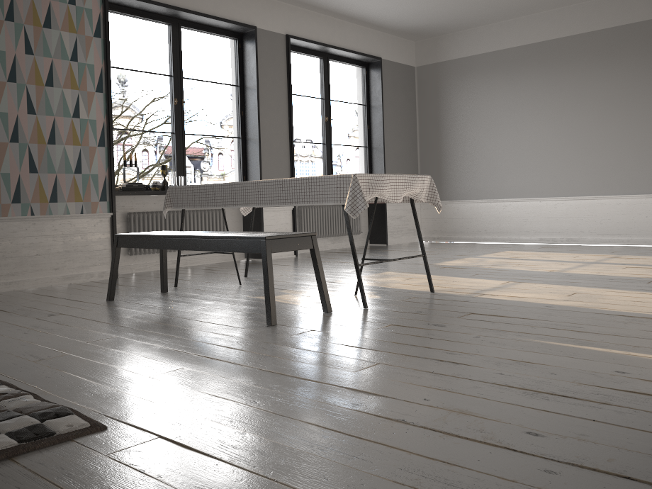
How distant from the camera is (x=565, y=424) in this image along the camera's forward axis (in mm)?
1712

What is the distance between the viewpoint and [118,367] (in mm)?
2517

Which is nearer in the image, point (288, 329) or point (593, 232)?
point (288, 329)

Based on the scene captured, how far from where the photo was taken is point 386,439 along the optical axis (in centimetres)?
166

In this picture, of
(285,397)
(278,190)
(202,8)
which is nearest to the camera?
(285,397)

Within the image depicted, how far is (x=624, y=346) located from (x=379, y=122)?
21.3 feet

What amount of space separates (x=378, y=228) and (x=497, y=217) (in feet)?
5.43

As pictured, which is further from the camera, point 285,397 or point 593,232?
point 593,232

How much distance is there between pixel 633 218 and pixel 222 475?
7.11 meters

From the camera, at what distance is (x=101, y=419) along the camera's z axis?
6.25 ft

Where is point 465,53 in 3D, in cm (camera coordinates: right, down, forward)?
(198, -270, 868)

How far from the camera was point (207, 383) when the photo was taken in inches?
88.2

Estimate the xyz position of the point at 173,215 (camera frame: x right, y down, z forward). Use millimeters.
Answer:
(-1565, -304, 6454)

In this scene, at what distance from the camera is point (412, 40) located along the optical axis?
9.17 meters

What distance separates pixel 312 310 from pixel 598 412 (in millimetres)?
2076

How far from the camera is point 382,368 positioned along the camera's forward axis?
2355 mm

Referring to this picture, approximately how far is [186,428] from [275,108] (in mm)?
5786

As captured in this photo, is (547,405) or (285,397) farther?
(285,397)

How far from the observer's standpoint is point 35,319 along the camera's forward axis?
3720 millimetres

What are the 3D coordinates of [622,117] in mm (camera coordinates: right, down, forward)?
(3546, -1519, 7355)

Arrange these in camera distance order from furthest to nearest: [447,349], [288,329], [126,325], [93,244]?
[93,244], [126,325], [288,329], [447,349]

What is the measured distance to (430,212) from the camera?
9.28 meters

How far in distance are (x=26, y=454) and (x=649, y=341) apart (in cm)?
231
